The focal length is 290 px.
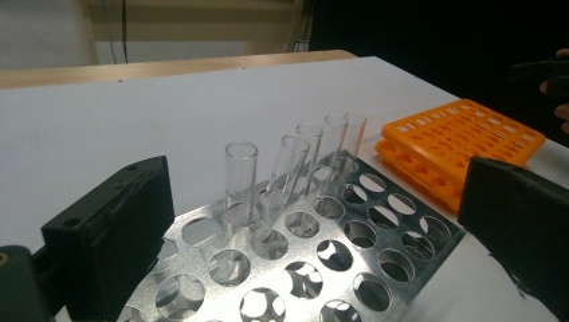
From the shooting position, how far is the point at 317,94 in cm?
48.9

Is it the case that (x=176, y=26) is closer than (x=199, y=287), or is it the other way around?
(x=199, y=287)

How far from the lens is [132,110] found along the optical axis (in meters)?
0.344

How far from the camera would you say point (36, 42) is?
1972 millimetres

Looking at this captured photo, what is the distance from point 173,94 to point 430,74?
1163 mm

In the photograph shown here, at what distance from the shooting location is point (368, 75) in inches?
24.12

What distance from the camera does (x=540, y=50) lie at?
0.911 metres

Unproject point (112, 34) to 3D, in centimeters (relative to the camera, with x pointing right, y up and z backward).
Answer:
(-82.0, 60.4, -137.4)

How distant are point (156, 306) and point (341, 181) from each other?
0.128 m

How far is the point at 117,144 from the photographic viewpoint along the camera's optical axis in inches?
11.49

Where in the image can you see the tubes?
(240, 175)

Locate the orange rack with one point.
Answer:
[463,141]

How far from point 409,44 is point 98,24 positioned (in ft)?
4.646

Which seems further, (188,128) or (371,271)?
(188,128)

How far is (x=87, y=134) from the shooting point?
293 millimetres

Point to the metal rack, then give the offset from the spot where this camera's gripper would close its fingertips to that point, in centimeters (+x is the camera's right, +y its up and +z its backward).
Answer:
(376, 267), offset (3.6, -5.2, -3.4)

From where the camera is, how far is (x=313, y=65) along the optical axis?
1.976 ft

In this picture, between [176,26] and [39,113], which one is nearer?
[39,113]

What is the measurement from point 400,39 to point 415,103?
94.5 centimetres

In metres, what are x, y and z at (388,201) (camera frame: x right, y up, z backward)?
(0.067, -0.026, -0.188)
